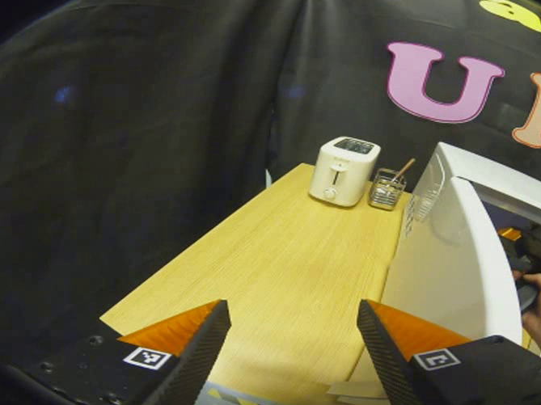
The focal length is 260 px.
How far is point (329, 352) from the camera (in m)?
0.288
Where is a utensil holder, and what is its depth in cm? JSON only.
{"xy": [386, 189], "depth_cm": 64.3}
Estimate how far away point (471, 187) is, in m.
0.277
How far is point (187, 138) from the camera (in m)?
0.507
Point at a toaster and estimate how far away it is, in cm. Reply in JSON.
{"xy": [344, 170], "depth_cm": 54.4}
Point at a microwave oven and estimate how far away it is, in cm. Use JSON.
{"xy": [467, 239], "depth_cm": 19.2}
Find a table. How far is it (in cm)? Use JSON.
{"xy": [272, 280], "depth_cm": 38.7}
